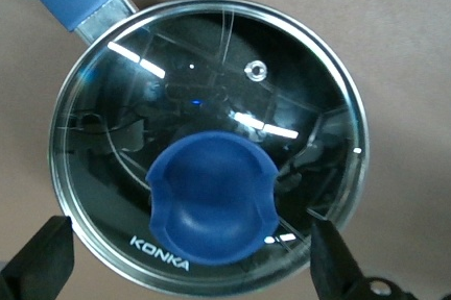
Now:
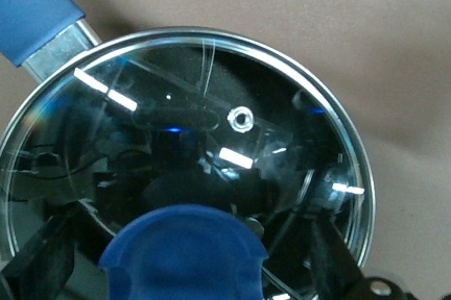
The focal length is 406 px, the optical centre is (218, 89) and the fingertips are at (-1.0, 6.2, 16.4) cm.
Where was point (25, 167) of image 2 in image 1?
[72, 125]
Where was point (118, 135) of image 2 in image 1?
[150, 100]
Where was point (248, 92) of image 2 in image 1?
[262, 51]
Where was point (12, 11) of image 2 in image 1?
out of view
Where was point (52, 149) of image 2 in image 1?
[93, 111]
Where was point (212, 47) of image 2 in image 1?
[231, 13]
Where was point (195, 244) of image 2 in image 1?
[221, 165]
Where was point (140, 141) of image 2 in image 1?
[169, 106]
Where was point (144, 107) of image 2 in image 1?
[171, 74]
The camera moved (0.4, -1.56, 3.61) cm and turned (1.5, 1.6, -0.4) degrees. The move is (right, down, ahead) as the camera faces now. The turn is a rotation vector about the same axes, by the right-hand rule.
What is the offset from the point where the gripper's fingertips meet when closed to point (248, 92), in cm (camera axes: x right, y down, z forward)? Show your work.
Same point in image 1: (262, 51)
Lens distortion: small
Corrected for the turn = (262, 51) rotated by (-1.5, -1.6, 0.4) degrees = (251, 62)
Shift in y = 62 − 92 = -30 px
Pixels from centre = 62 − 89 = -27 px
Depth = (focal length × move down − pixels from centre × move ahead) / shift = (406 × (-1.56) − (-27) × 3.61) / (-30) = (-633.36 − (-97.47)) / (-30) = -535.89 / (-30) = 17.9 cm
Right of the camera = (x − centre x) × depth / focal length = (248 − 218) × 17.9 / 406 = 1.3 cm
Down from the camera = (y − centre y) × depth / focal length = (92 − 89) × 17.9 / 406 = 0.1 cm
Offset = (right, down, depth) − fingertips = (1.3, 0.1, 17.9) − (-1.0, 6.2, 16.4) = (2.3, -6.1, 1.5) cm
Between the fingers? no
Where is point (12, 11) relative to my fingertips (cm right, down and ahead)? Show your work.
Same point in image 1: out of view, so can't triangulate
Depth by eye ≈ 16.0 cm
Right of the camera = (x − centre x) × depth / focal length = (12 − 218) × 16.0 / 406 = -8.1 cm
Down from the camera = (y − centre y) × depth / focal length = (11 − 89) × 16.0 / 406 = -3.1 cm
Offset = (right, down, depth) − fingertips = (-8.1, -3.1, 16.0) − (-1.0, 6.2, 16.4) = (-7.1, -9.3, -0.4) cm
Between the fingers? no
